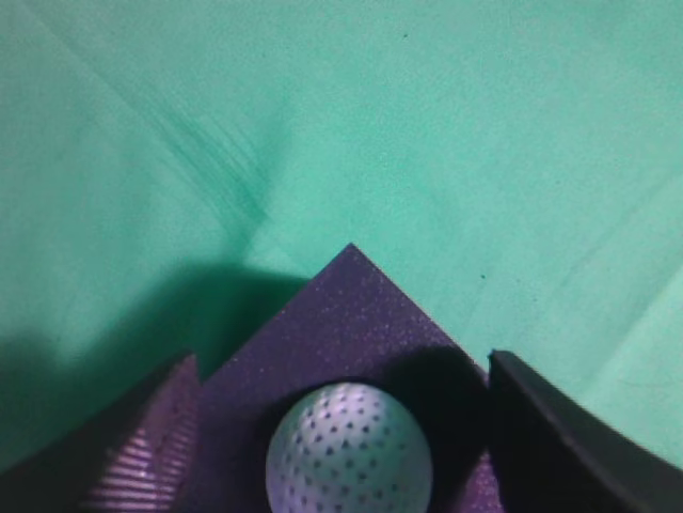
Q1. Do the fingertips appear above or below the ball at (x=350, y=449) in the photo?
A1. The fingertips appear above the ball at (x=350, y=449) in the photo.

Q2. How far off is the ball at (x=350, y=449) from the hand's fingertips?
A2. That's about 0.023 meters.

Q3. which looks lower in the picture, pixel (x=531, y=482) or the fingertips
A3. Pixel (x=531, y=482) is lower in the picture.

